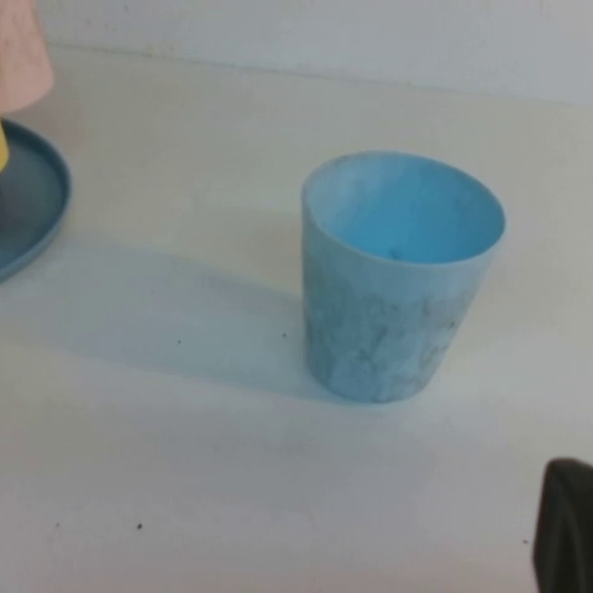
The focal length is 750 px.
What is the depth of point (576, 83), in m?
0.589
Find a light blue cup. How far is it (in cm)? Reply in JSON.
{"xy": [403, 231], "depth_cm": 33.8}
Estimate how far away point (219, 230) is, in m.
0.417
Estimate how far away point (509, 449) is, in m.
0.321
